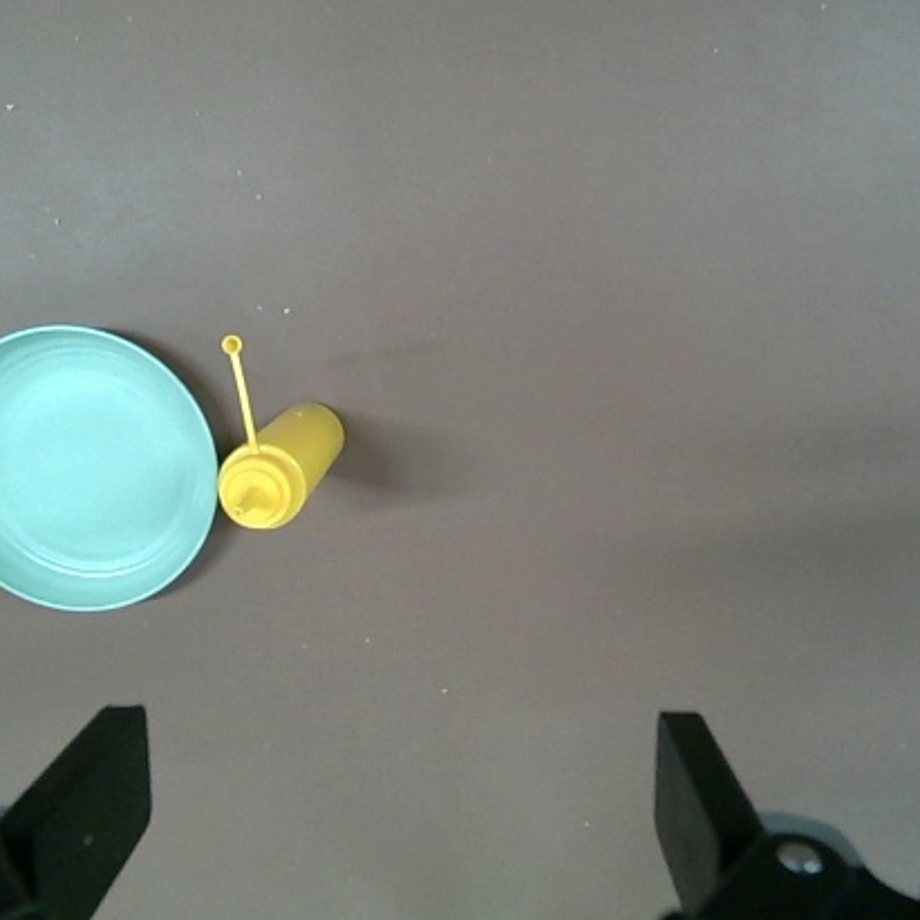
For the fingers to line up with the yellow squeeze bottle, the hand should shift 85 mm left.
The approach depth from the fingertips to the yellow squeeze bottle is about 297 mm.
